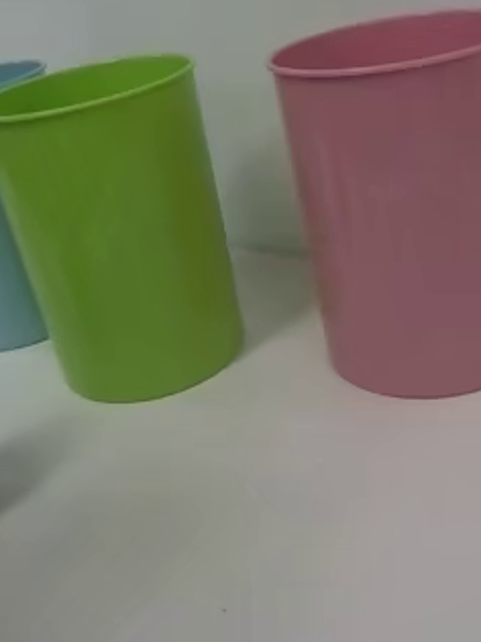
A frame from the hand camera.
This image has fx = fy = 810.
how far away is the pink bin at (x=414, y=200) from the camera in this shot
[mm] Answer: 470 millimeters, roughly.
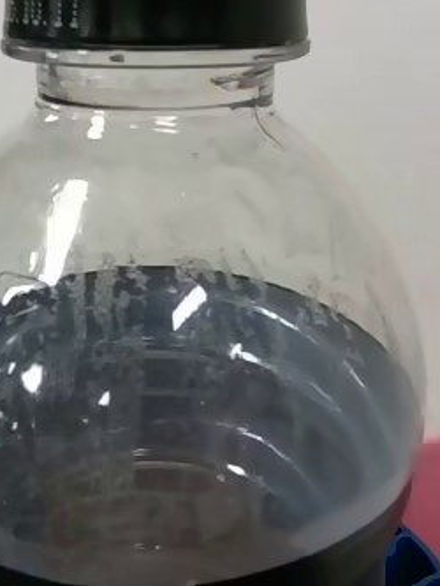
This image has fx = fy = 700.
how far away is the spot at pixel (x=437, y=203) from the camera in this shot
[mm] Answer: 385 millimeters, roughly.
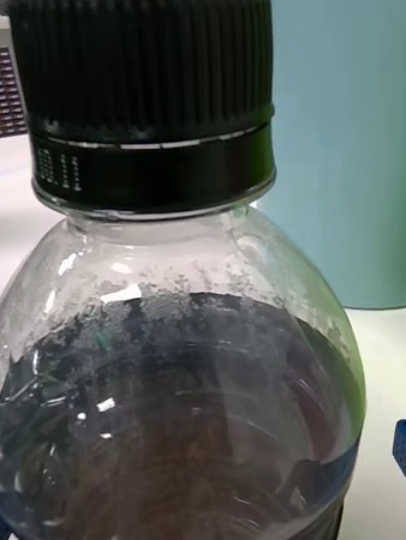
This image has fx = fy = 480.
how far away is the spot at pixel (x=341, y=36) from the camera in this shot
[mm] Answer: 243 millimeters, roughly.
